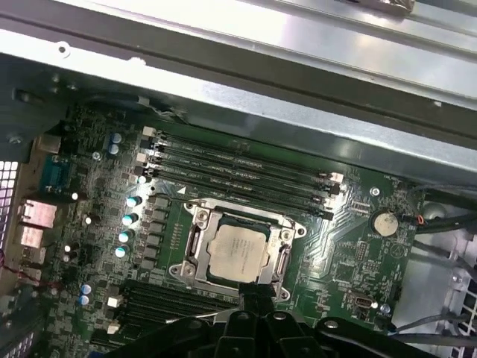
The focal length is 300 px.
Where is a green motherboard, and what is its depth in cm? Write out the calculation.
Pixel: (332, 214)
Edges: (56, 232), (414, 227)
Size in the image = sqrt((414 - 56)^2 + (232 - 227)^2) = 358 px
True size ≈ 30.2 cm
Distance = focal length * true size / size in the image = 300 * 30.2 / 358 = 25.3 cm
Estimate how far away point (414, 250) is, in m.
0.27
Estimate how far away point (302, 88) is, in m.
0.09
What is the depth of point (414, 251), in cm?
27.0
